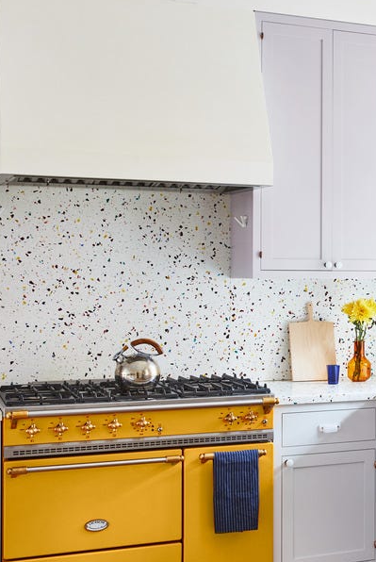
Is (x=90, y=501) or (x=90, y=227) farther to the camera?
(x=90, y=227)

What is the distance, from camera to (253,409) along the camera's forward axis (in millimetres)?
3284

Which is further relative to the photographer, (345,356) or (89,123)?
(345,356)

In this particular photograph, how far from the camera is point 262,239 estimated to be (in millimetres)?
3531

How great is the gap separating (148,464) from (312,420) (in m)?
0.77

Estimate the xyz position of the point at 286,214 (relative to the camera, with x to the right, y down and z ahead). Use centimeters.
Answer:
(44, -30, 357)

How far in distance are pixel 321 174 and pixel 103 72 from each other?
3.65ft

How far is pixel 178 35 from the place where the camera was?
3.28 metres

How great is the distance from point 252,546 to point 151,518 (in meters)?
0.47

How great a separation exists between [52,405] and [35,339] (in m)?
0.62

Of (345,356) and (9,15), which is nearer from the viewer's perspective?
(9,15)

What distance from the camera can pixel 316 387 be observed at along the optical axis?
145 inches

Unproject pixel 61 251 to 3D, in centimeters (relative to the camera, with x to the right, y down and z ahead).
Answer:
(-56, -13, 356)

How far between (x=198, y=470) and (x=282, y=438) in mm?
413

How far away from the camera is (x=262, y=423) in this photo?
3300 millimetres

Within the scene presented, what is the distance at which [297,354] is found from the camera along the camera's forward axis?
3896mm

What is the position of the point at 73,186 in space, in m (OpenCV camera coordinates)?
(-0.51, -0.42, 3.56)

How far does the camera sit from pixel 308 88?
142 inches

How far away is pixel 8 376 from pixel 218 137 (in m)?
1.38

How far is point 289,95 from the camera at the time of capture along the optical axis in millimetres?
3579

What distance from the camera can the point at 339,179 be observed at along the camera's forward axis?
12.0 feet
